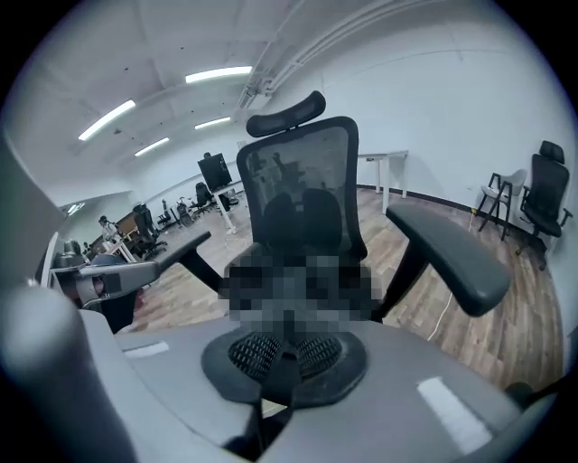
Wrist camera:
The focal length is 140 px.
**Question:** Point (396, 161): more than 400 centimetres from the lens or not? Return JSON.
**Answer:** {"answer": false}

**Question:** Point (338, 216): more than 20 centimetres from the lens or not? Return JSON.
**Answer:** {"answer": true}

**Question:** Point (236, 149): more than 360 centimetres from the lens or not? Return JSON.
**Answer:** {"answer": true}

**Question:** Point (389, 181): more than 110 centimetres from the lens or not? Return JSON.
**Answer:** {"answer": true}

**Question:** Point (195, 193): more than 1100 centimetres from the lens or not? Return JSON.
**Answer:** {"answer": false}

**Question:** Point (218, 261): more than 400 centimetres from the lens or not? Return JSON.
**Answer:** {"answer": false}

